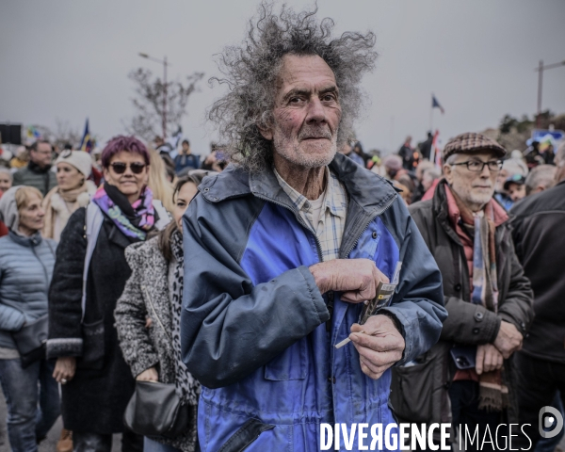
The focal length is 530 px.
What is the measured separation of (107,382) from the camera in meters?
3.37

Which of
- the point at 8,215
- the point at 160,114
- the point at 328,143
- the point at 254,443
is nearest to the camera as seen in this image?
the point at 254,443

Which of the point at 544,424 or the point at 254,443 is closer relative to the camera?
the point at 254,443

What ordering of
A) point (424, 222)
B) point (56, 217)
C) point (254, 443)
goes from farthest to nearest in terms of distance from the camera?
point (56, 217)
point (424, 222)
point (254, 443)

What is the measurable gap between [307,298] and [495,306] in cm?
196

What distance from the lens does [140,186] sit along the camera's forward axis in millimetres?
3930

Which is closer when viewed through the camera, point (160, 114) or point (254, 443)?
point (254, 443)

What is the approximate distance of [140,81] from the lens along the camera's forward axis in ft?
78.2

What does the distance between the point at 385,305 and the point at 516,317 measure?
1.61 metres

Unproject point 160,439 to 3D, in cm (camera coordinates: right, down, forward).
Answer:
(-64, 112, 277)

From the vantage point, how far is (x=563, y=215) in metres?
3.69

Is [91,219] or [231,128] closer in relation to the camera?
[231,128]

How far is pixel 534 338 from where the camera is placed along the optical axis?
3799 millimetres

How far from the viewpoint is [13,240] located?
422cm

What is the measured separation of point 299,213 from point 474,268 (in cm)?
169

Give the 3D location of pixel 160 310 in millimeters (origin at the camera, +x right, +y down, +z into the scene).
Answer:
(-653, 451, 2824)

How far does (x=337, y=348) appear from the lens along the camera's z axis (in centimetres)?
183

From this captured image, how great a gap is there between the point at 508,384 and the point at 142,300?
2.26 m

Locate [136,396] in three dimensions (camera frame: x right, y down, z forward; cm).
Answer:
(-78, 91, 281)

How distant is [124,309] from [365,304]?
1.64 metres

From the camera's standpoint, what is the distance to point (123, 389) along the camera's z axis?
11.1 ft

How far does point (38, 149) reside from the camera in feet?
25.5

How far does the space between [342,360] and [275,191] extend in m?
0.64
